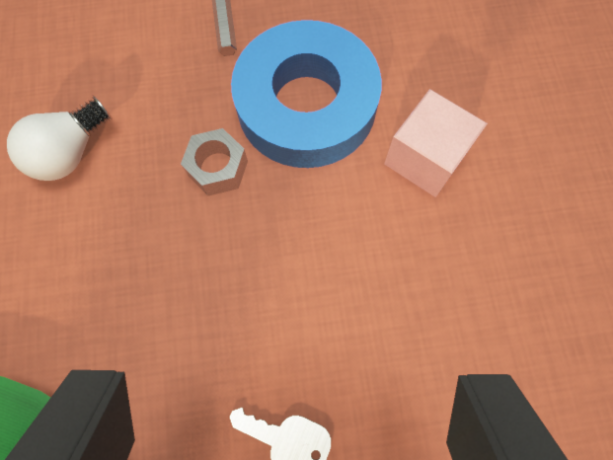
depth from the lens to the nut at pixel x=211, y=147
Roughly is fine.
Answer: The nut at pixel x=211, y=147 sits about 0.23 m away.
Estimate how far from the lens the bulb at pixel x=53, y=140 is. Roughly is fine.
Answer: Maybe 0.21 m.
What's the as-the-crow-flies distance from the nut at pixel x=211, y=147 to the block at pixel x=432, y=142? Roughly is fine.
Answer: Around 0.10 m, point to point.
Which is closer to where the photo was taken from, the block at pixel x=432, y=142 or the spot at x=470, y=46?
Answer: The block at pixel x=432, y=142, it seems.
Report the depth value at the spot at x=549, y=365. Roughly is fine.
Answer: That's 0.20 m.
